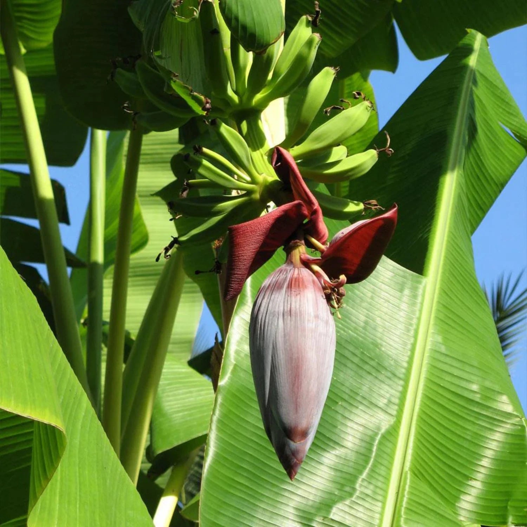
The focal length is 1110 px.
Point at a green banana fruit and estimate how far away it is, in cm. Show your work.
Position in the image: (333, 130)
Endpoints: (293, 157), (372, 105)
Size in pixels = √((372 − 293)² + (157 − 105)²) = 95 px
Real size ≈ 11.5 cm
Distance = focal length × real size ÷ size in pixels = 1110 × 11.5 ÷ 95 = 134.4 cm
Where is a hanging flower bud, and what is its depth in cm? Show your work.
Position in the image: (291, 357)
Endpoints: (291, 477), (293, 241)
Size in pixels = √((293 − 291)² + (477 − 241)²) = 236 px
Real size ≈ 22.5 cm
Distance = focal length × real size ÷ size in pixels = 1110 × 22.5 ÷ 236 = 105.8 cm
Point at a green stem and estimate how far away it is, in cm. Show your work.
Position in the image: (121, 295)
Endpoints: (115, 450), (134, 131)
Size in pixels = √((134 − 115)² + (450 − 131)²) = 320 px
Real size ≈ 55.6 cm
Distance = focal length × real size ÷ size in pixels = 1110 × 55.6 ÷ 320 = 192.9 cm
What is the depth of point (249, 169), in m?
1.30
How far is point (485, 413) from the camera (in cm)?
156.9
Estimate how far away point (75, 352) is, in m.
1.89
